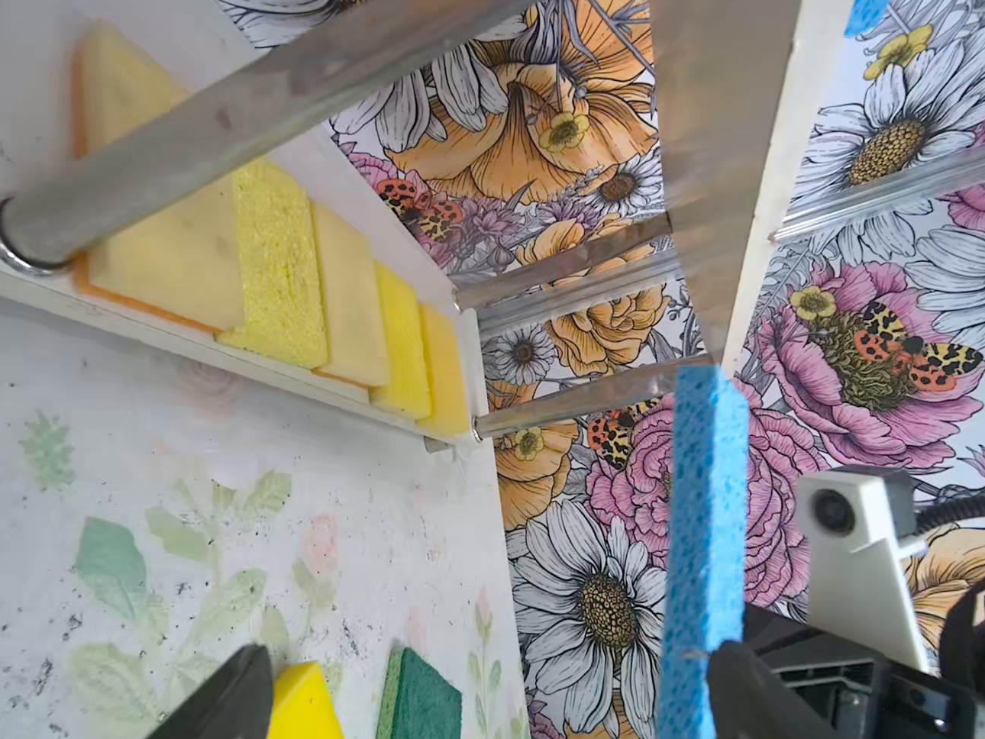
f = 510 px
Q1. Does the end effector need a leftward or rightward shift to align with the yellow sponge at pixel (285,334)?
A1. left

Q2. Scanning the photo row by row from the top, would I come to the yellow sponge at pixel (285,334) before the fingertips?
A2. yes

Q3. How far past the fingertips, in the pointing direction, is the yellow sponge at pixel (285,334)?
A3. ~0.216 meters

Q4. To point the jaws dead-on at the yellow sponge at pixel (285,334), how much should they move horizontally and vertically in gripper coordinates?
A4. left: 0.122 meters, down: 0.022 meters

